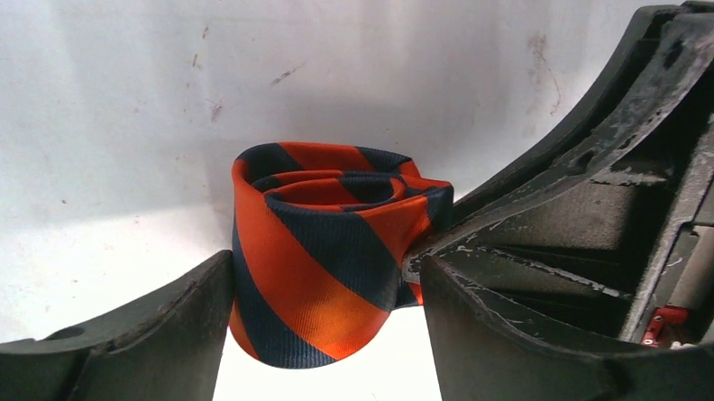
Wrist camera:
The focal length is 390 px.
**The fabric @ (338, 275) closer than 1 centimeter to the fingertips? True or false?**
False.

